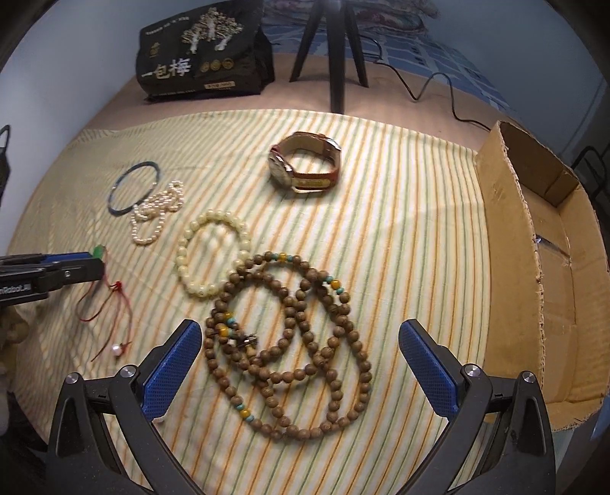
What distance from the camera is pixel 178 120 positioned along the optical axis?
0.780 ft

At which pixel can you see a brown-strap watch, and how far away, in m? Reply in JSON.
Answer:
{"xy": [305, 167], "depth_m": 0.188}

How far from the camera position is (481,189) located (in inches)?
6.90

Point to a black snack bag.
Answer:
[201, 57]

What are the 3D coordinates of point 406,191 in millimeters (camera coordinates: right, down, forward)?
(87, -51, 174)

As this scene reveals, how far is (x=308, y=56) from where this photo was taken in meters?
0.34

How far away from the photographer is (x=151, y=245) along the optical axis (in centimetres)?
15.9

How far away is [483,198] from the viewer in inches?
6.75

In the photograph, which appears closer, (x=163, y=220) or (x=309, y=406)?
(x=309, y=406)

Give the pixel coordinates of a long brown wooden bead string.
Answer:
[290, 342]

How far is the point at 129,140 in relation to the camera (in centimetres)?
23.3

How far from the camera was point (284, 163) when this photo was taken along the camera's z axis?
0.534ft

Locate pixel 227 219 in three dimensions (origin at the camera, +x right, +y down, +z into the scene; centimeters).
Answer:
(-5.3, -2.4, 16.3)

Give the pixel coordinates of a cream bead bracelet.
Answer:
[213,258]

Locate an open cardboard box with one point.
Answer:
(534,274)

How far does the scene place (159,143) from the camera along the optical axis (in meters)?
0.22

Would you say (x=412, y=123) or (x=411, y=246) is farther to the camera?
(x=412, y=123)

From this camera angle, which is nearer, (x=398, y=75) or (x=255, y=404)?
(x=255, y=404)

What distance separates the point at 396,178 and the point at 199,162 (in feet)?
0.59

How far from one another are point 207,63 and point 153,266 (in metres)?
0.28

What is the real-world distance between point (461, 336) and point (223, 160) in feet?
0.78

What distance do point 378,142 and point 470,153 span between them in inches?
4.68

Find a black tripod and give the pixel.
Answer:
(335,49)
